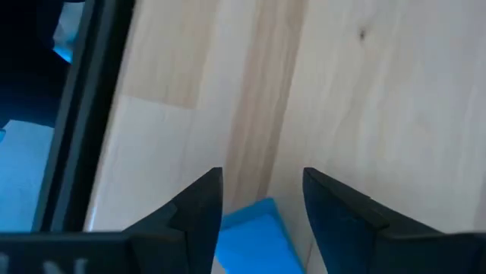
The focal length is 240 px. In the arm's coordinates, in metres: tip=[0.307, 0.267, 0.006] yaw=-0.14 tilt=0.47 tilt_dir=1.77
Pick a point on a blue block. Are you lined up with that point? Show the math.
Blue block: pixel (254, 233)
Spot straight below the gripper: (266, 176)
Gap right in the image ≈ -0.004 m
Gap up in the image ≈ -0.022 m
Image right, in the arm's axes = (cos(yaw), sin(yaw)) = (cos(-0.14), sin(-0.14)) = (0.990, -0.140)
Image up, in the arm's axes = (-sin(yaw), cos(yaw)) = (0.140, 0.990)
Move = gap right × image right + gap up × image up = -0.004 × (0.990, -0.140) + (-0.022) × (0.140, 0.990) = (-0.007, -0.021) m
Target = tip + move = (0.307, 0.267) + (-0.007, -0.021) = (0.300, 0.246) m
Distance to move = √((-0.007)² + (-0.021)²) = 0.022 m
Lined up (within 0.02 m)? 0.022 ≥ 0.02, so no
